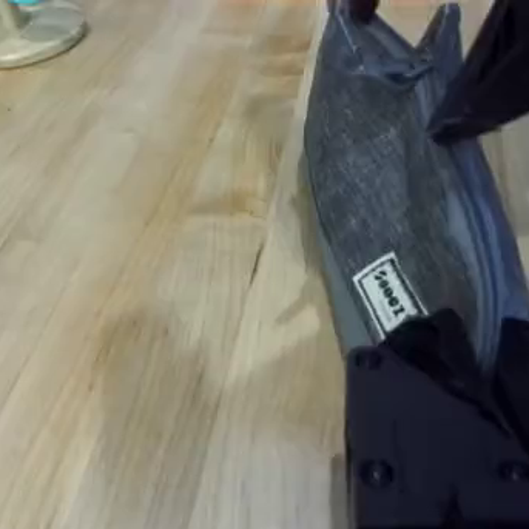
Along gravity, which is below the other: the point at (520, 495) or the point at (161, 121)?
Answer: point at (161, 121)
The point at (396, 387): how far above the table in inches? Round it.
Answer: 5
